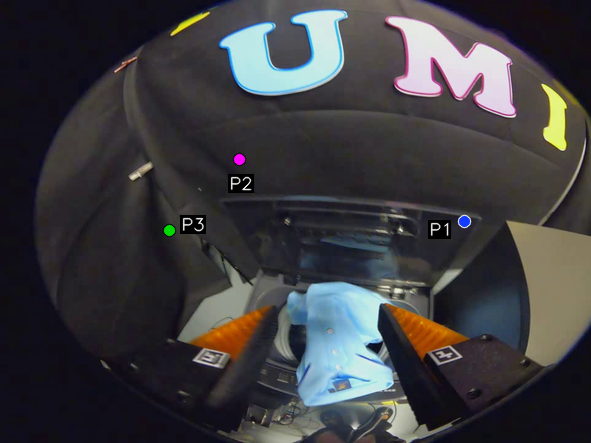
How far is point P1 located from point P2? Approximately 63.3 cm.
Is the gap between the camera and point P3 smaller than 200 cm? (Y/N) Y.
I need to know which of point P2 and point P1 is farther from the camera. Point P2.
